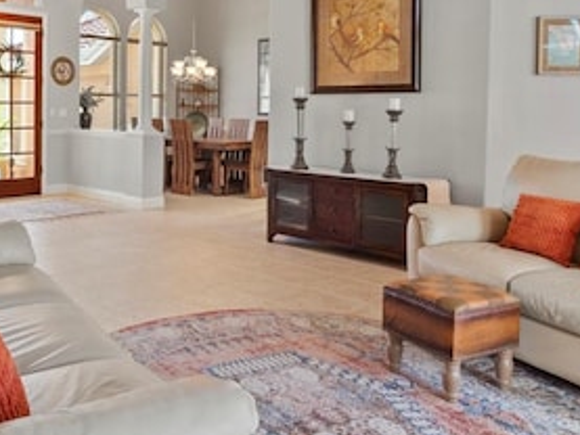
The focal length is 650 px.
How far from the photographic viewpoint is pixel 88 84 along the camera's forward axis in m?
9.74

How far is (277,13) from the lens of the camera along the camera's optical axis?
6.05m

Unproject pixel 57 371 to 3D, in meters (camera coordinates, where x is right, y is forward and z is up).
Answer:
(-0.63, 1.73, -0.42)

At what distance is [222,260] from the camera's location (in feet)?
16.8

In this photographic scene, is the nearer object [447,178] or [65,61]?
[447,178]

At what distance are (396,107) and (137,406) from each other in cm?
417

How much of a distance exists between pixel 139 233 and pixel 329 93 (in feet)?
7.06

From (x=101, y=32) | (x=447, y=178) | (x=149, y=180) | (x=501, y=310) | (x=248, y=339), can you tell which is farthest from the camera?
(x=101, y=32)

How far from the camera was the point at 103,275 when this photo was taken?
4471 millimetres

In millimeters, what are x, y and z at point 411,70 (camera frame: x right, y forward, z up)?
(904, 5275, 1164)

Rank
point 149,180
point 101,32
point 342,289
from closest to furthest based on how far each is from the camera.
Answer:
point 342,289 → point 149,180 → point 101,32

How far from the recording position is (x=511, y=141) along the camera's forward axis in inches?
201

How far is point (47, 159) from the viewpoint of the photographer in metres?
8.25

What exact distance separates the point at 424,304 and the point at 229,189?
22.0 ft

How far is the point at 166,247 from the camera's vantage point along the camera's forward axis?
5.45 metres

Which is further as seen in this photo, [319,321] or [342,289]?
[342,289]

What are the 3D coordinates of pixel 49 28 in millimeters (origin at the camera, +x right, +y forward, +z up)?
(-3195, 8058, 2522)

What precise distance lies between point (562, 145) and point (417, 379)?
2.95m

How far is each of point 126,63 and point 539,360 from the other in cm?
821

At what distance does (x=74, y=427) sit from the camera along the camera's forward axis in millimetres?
1195

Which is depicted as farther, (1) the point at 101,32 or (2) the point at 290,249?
(1) the point at 101,32

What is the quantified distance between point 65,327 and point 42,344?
14 centimetres

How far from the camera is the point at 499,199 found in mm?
5105
